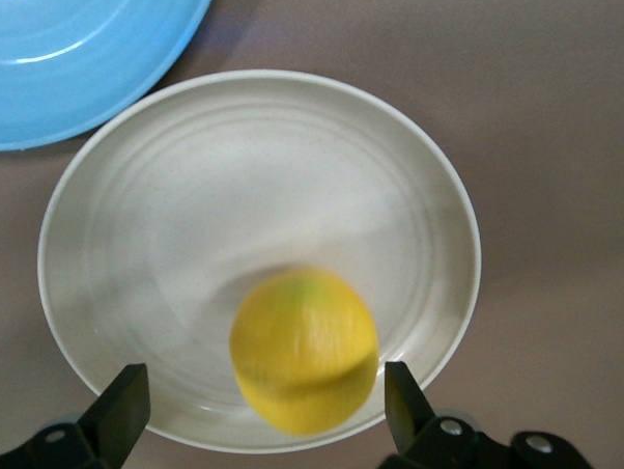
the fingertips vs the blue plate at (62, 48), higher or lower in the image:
lower
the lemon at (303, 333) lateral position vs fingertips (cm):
1.5 to the right
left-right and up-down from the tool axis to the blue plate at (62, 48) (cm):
8.3 to the left / 12.9 up
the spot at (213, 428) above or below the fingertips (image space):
below
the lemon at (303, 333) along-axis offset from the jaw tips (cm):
1.4
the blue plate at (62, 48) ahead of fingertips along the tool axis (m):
0.013
